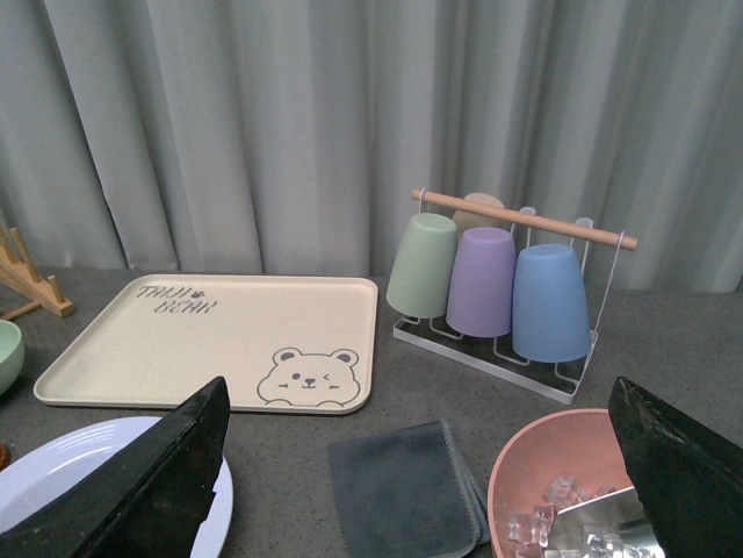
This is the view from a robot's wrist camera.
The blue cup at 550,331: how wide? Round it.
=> 3 inches
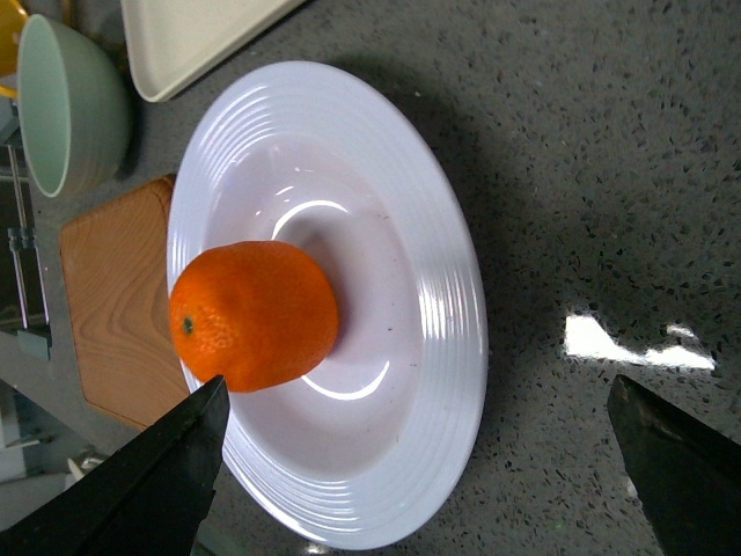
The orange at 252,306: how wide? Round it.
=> 3 inches
